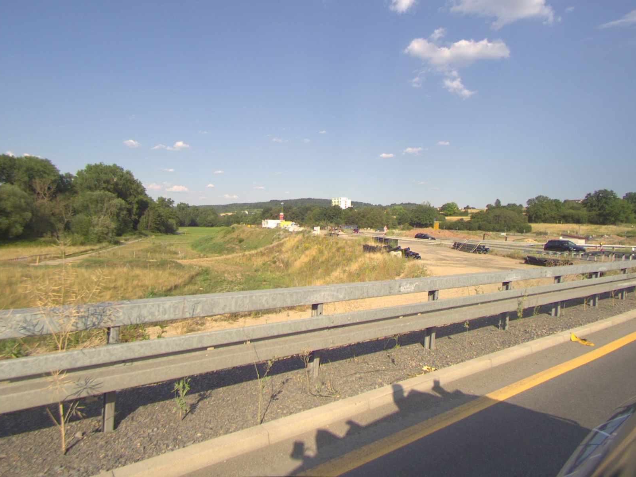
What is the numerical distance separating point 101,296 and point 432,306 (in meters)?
41.7

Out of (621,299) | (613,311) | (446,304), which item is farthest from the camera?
(446,304)

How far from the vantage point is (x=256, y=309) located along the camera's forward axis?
40.7 metres

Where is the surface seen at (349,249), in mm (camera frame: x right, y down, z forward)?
(4355, 1427, 56486)

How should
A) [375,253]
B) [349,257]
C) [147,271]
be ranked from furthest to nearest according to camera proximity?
1. [147,271]
2. [349,257]
3. [375,253]

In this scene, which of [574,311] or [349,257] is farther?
[349,257]

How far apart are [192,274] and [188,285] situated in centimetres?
792

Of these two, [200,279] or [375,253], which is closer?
[375,253]

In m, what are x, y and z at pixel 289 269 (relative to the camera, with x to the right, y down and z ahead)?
(-5.02, 5.27, 69.34)

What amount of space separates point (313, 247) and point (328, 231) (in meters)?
7.83

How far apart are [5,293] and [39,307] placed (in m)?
9.05

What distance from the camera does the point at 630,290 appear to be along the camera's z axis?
11031 millimetres

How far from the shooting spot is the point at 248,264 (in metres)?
76.9

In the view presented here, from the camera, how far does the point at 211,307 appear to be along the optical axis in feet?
113

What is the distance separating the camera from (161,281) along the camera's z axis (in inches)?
2128

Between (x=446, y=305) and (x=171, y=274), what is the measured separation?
56927 millimetres

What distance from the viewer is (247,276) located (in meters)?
62.9

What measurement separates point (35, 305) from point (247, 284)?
27.2m

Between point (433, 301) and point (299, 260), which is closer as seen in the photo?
point (433, 301)

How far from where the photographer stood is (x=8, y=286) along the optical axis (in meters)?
46.5

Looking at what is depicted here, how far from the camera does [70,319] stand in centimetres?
2586

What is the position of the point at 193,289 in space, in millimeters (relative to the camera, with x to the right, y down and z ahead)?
(-15662, 6152, 48733)

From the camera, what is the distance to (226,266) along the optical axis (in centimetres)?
7257
